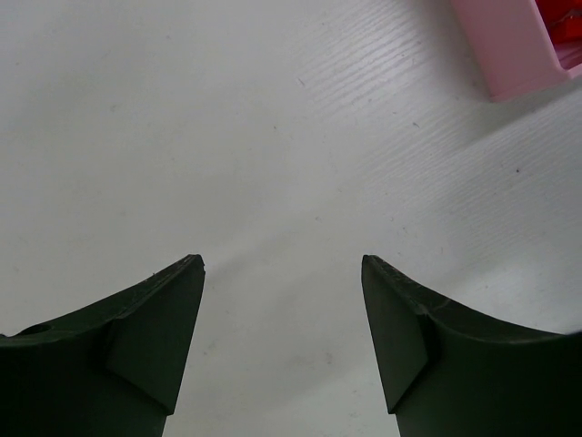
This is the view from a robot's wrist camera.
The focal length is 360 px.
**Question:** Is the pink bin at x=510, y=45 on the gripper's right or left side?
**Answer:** Right

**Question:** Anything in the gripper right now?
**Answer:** No, nothing between the fingers.

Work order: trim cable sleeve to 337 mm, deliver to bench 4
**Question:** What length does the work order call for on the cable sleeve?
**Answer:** The cable sleeve should be trimmed to 337 mm.

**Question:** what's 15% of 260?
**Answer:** 39

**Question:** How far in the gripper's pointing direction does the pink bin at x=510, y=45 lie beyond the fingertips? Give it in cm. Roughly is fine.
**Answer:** 10 centimetres

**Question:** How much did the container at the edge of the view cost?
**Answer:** Can't tell its price from a photo.

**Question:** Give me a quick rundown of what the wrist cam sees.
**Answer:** Two black gripper fingers come in from the bottom corners over a pale, lightly speckled surface. Part of a pink container with something red inside shows at the top right. The rest of the surface is mostly bare.

